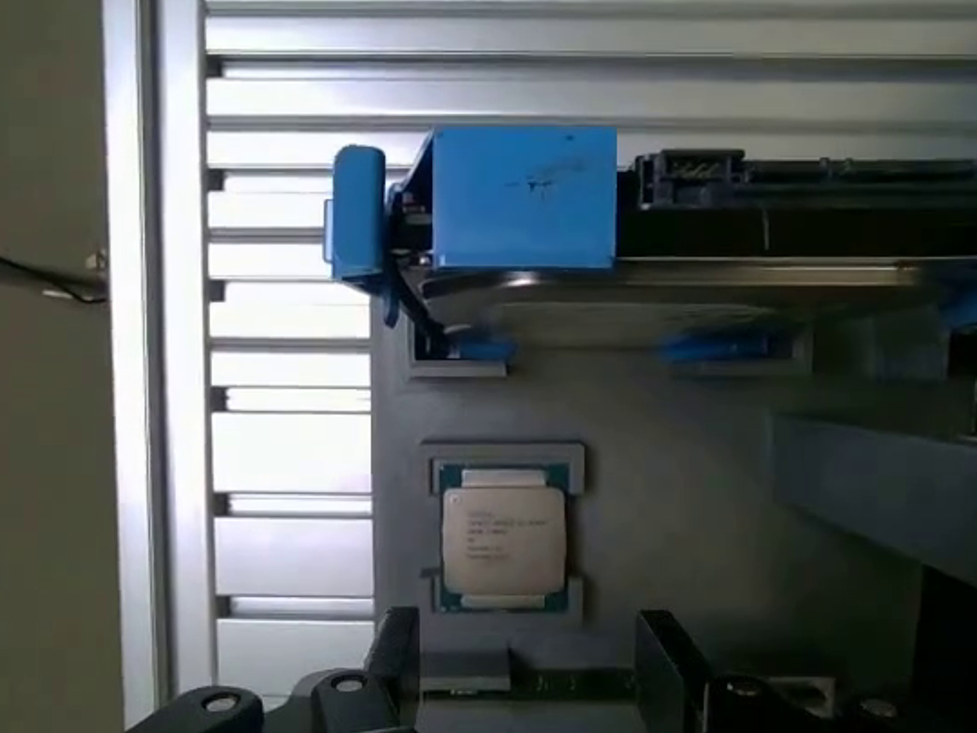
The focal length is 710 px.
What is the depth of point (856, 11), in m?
0.246
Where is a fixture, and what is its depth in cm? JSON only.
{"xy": [670, 509], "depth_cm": 25.3}
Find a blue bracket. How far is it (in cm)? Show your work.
Pixel: (527, 199)
Edge pixels: (324, 242), (614, 242)
Size in the image = 614 - 324 = 290 px
Actual size ≈ 3.9 cm
Distance from the camera = focal length × actual size / size in the image = 710 × 3.9 / 290 = 9.5 cm
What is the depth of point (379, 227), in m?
0.094
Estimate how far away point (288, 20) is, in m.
0.249
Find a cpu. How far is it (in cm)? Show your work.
Pixel: (505, 540)
Edge pixels: (504, 469), (504, 609)
Size in the image = 609 - 469 = 140 px
Actual size ≈ 4.8 cm
Distance from the camera = focal length × actual size / size in the image = 710 × 4.8 / 140 = 24.3 cm
